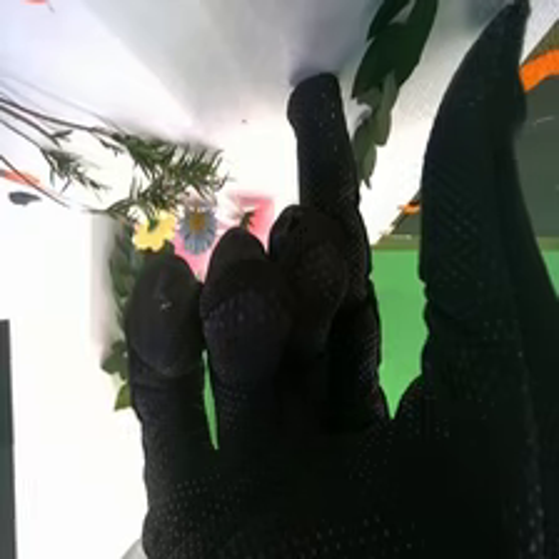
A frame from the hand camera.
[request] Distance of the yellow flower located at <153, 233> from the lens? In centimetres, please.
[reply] about 28.3 cm
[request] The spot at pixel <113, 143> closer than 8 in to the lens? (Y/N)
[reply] Y
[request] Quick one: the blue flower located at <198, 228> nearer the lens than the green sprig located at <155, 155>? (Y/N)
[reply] N
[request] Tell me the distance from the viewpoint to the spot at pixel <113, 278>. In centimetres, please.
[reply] about 283.5 cm
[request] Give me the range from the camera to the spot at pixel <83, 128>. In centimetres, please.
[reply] about 14.9 cm
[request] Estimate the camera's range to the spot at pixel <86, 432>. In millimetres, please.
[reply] about 2711 mm
